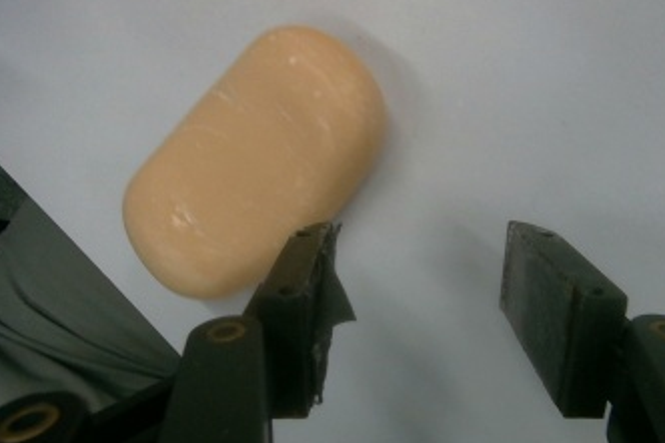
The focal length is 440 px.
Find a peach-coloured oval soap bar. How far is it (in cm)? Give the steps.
Position in the image: (257, 157)
Edges: (157, 280), (358, 59)
Size in the image = sqrt((358 - 157)^2 + (280 - 59)^2) = 299 px
Real size ≈ 9.4 cm
Depth = focal length * real size / size in the image = 440 * 9.4 / 299 = 13.8 cm
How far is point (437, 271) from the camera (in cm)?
14.2
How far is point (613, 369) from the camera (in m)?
0.07
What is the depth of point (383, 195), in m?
0.15
